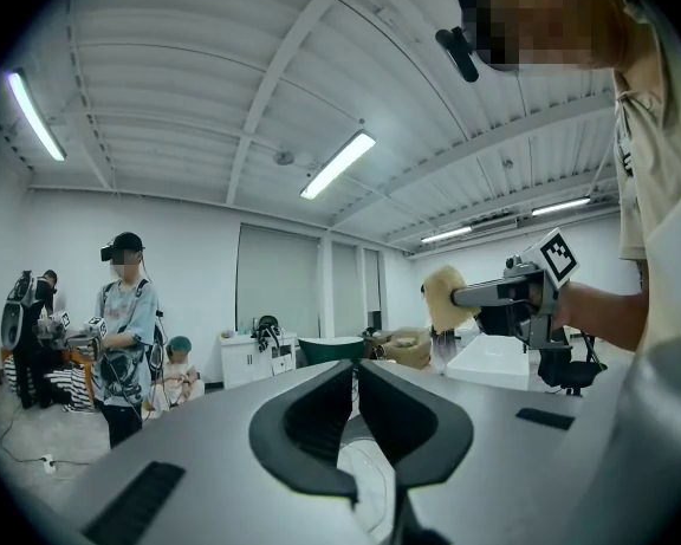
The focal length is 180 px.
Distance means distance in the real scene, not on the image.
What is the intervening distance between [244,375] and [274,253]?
78.09 inches

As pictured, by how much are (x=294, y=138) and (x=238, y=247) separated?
187.4 cm

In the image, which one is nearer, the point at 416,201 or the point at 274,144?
the point at 274,144

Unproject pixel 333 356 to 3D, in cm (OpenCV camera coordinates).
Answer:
(-10.5, 125.1, 250.4)

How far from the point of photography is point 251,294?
2704 mm

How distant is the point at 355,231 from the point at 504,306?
3777mm

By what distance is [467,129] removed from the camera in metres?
1.274

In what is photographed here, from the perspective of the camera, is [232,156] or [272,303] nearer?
[232,156]

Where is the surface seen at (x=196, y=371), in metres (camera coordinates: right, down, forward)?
(-1.975, 1.358, 1.888)

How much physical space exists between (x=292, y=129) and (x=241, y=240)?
6.325 feet

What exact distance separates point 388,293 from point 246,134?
4.087 m

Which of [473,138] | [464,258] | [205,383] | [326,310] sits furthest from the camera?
[464,258]

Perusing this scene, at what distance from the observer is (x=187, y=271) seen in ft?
6.831

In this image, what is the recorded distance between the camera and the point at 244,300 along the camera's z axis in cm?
261.3

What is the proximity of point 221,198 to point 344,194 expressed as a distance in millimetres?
1885

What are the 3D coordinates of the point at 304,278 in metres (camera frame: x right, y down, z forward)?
(-0.684, 0.113, 3.333)

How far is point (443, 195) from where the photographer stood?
2.545m

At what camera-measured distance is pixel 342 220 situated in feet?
10.397

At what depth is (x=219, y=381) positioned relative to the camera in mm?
2088

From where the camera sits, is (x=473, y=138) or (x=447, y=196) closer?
(x=473, y=138)

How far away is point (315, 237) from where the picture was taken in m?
3.542

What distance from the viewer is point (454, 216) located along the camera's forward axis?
3.006m

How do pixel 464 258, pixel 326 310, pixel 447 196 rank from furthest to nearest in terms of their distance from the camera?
pixel 464 258, pixel 326 310, pixel 447 196
